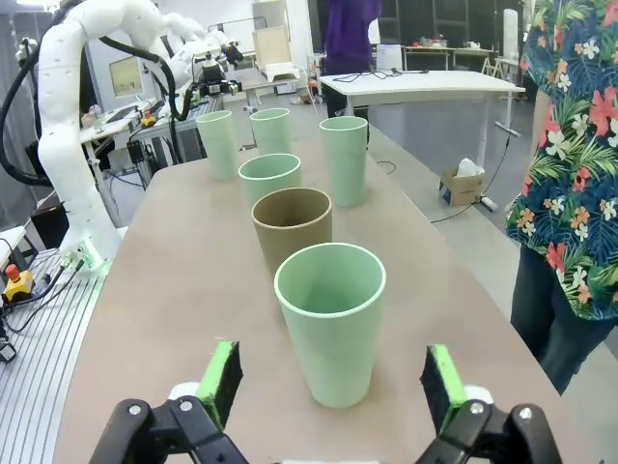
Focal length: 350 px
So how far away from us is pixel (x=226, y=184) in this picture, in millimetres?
827 millimetres
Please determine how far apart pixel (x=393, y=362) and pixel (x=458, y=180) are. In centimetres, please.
215.1 centimetres
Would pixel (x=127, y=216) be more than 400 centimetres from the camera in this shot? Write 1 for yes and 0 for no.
0
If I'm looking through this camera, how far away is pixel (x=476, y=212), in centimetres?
228.5 centimetres
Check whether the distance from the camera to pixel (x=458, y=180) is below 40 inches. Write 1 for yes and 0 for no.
0
